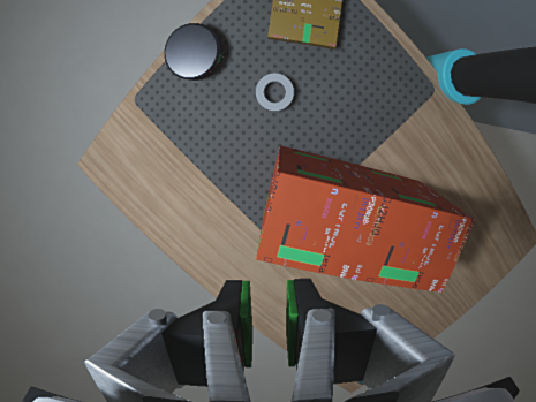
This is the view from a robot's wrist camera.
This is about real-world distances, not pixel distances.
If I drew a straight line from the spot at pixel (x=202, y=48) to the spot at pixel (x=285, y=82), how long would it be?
5.0 inches

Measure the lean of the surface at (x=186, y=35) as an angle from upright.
90 deg

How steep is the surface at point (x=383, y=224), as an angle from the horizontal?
0 deg

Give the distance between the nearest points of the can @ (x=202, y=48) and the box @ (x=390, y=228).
5.9 inches

